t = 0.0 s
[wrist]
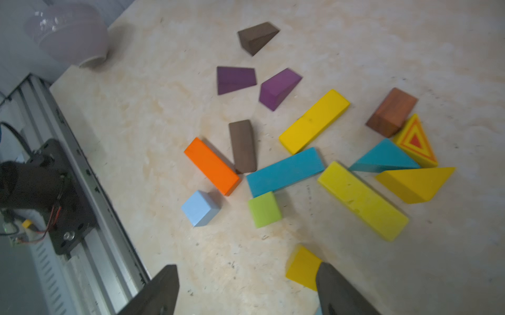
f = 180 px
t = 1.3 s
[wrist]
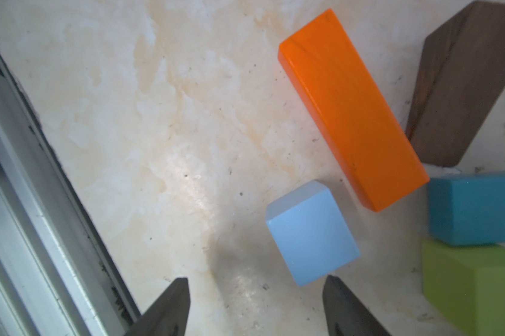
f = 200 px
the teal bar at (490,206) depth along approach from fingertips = 1.6 cm
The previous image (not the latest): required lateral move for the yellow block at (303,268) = right
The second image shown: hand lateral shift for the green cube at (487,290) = 9.3 cm to the right
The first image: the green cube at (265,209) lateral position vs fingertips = 1.5 cm to the right
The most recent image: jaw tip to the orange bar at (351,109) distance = 8.6 cm
